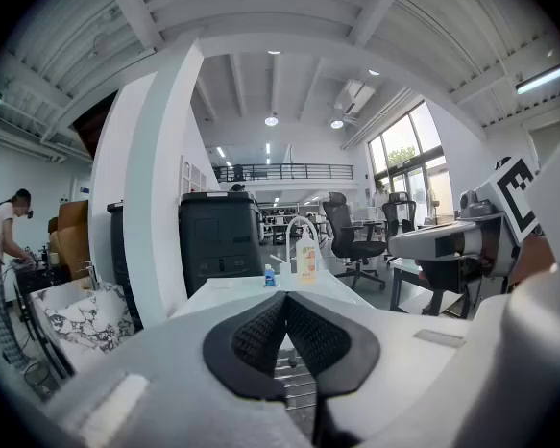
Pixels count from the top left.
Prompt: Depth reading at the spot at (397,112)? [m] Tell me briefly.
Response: I'd say 3.14 m.

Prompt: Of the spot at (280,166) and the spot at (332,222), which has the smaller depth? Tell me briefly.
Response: The spot at (332,222) is the nearer one.

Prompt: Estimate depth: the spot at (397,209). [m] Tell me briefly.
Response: The depth is 1.90 m.

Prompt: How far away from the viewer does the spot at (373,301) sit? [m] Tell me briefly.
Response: The spot at (373,301) sits about 1.18 m away.

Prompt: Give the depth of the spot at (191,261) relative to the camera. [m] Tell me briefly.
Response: Close to 0.86 m.

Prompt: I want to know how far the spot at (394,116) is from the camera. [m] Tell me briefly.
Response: Maybe 3.33 m.

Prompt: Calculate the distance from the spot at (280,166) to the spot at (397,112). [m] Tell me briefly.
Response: Estimated: 4.95 m.

